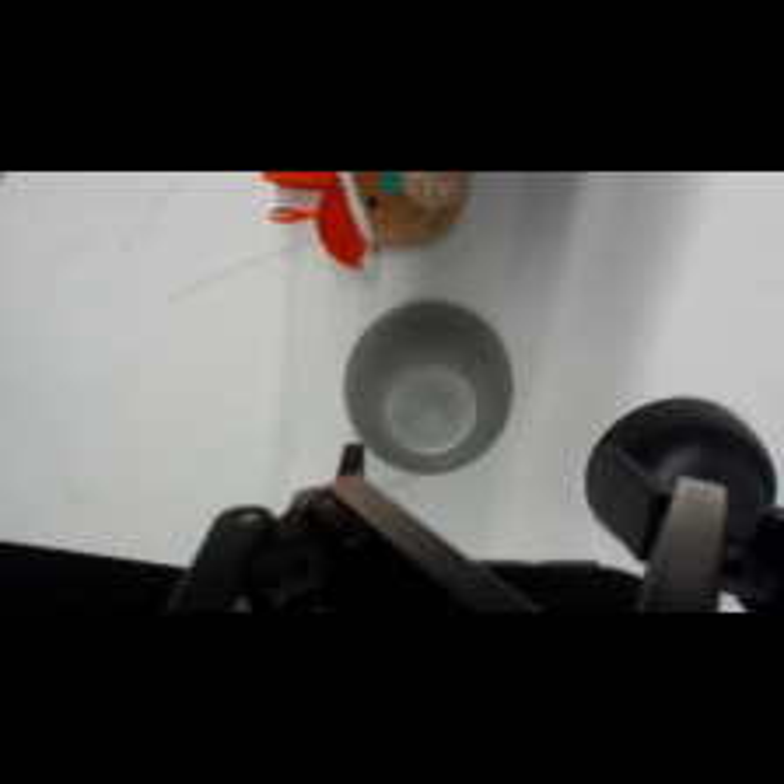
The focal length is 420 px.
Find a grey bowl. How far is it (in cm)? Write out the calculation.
Location: (428, 386)
Endpoints: (371, 329), (489, 447)
Size in pixels = sqrt((489 - 371)**2 + (447 - 329)**2) = 167 px
Real size ~ 16.4 cm
Distance = focal length * real size / size in pixels = 420 * 16.4 / 167 = 41.2 cm
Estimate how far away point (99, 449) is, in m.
0.48
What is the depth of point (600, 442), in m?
0.45
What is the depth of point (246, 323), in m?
0.44
